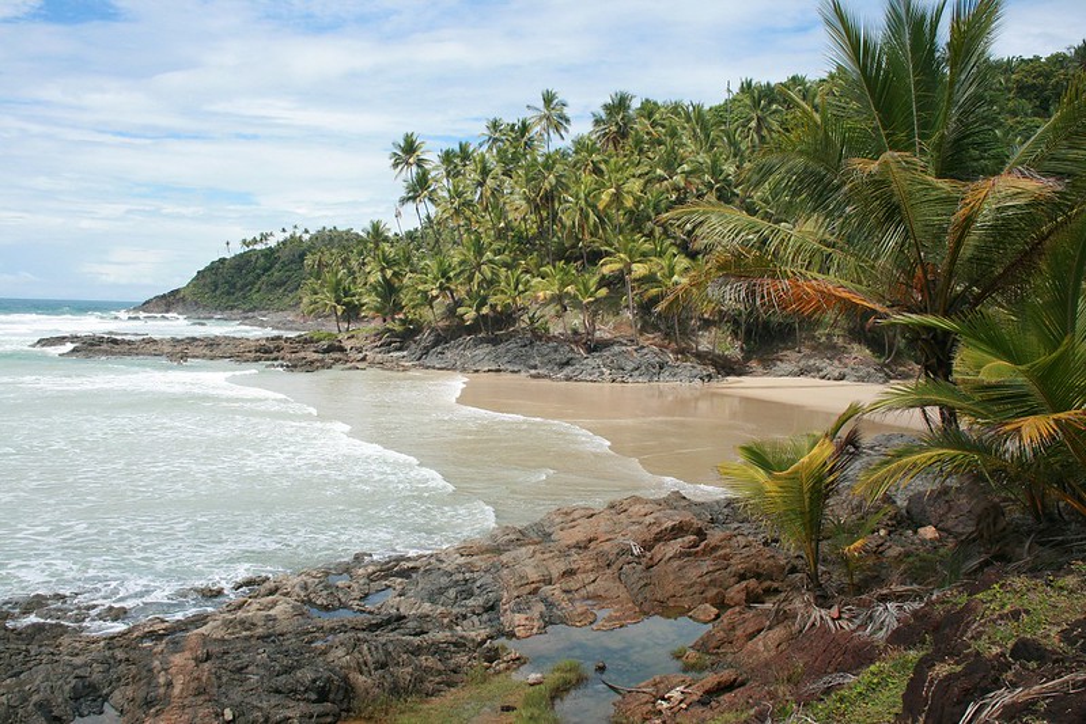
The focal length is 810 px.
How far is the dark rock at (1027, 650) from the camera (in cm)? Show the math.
Edges: (1009, 649), (1052, 654)
Actual span: about 25.6 cm
Apparent span = sqrt((1052 - 1009)^2 + (654 - 649)^2) = 43 px
Distance = focal length * actual span / apparent span = 810 * 25.6 / 43 = 482.2 cm
